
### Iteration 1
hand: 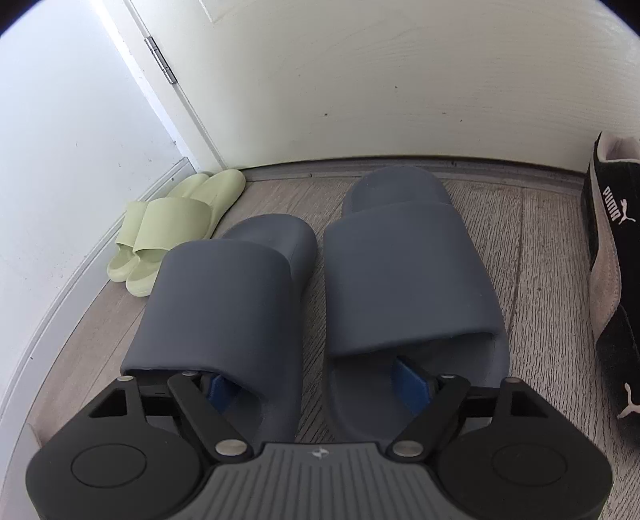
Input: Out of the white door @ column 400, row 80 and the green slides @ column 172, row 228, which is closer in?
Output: the white door
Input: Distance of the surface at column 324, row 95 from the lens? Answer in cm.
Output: 29.7 centimeters
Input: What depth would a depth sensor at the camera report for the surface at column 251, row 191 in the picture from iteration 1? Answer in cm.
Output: 43.6 centimeters
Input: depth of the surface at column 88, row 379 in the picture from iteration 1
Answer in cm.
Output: 29.8 centimeters

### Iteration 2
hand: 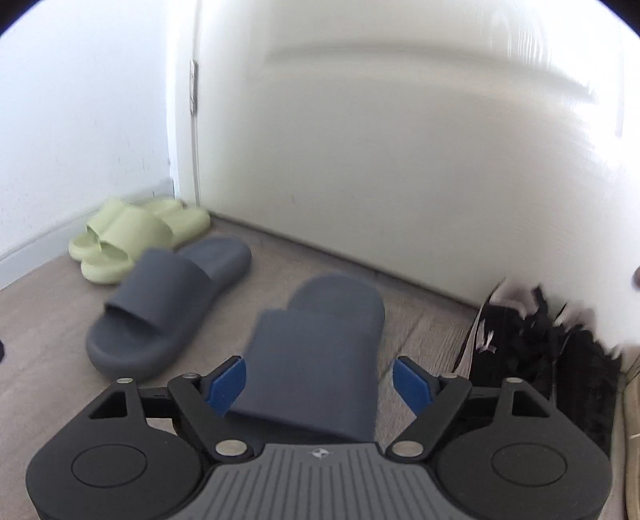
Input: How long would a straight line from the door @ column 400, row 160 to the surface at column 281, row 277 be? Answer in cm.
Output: 20.2 centimeters
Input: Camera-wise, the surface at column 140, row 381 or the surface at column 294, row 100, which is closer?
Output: the surface at column 140, row 381
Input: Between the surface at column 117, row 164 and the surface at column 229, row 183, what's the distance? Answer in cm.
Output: 27.1 centimeters
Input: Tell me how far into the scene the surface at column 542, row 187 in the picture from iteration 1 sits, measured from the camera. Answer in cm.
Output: 23.0 centimeters
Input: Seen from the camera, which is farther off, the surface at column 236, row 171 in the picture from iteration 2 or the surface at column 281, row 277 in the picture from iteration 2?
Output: the surface at column 236, row 171 in the picture from iteration 2
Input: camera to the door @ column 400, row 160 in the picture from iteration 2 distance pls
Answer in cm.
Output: 31.0 centimeters
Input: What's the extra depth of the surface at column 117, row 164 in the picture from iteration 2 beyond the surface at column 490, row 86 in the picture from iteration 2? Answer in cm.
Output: 25.6 centimeters
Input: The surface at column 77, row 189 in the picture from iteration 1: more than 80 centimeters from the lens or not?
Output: no
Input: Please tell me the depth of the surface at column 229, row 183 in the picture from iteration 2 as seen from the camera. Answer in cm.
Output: 48.5 centimeters
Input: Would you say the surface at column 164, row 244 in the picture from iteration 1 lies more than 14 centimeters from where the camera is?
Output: yes
